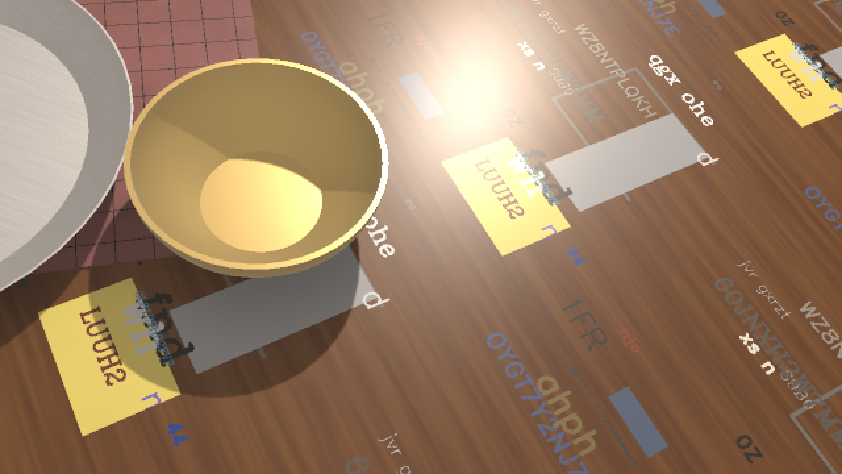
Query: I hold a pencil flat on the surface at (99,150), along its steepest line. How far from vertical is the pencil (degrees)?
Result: Approximately 55 degrees.
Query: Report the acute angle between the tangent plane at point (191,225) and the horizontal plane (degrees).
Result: Approximately 37 degrees.
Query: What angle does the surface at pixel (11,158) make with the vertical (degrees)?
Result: Approximately 90 degrees.
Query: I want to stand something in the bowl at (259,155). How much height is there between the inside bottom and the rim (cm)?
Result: Approximately 4.0 centimeters.
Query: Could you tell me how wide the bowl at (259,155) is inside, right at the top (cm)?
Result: Approximately 12.5 centimeters.
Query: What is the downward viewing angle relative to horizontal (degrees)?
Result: Approximately 58 degrees.
